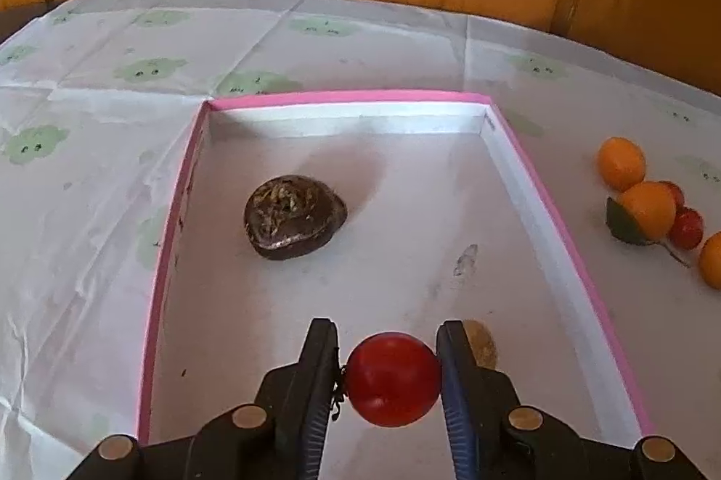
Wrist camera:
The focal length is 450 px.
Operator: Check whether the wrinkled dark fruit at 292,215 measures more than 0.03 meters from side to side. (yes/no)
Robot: yes
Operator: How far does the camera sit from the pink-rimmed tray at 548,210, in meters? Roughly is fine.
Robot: 0.22 meters
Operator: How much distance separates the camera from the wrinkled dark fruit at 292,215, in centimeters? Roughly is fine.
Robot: 20 centimeters
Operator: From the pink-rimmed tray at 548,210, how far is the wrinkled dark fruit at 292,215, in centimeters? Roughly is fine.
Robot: 13 centimeters
